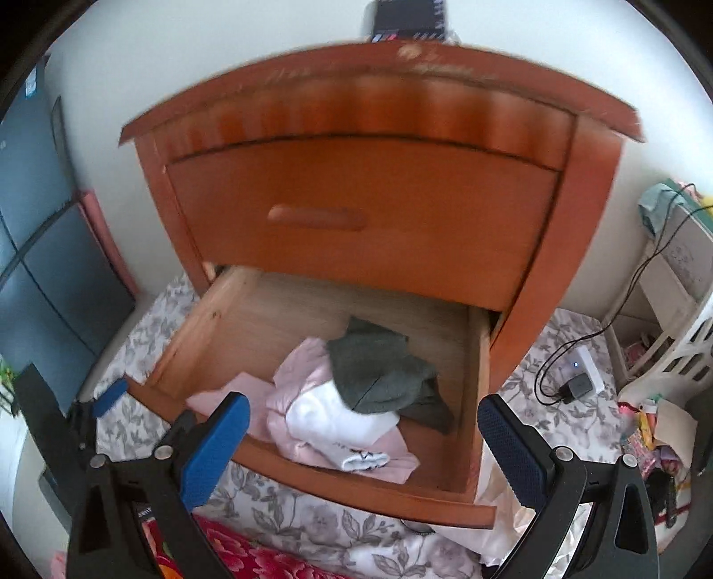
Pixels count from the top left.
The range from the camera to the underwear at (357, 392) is 24.1 centimeters.
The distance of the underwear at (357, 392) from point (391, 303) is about 18.2 centimeters.
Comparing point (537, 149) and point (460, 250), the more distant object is point (460, 250).
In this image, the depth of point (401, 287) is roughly 26.6 centimeters.
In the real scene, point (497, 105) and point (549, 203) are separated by 8.2 centimeters, point to point.
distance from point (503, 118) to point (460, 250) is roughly 11.6 centimeters
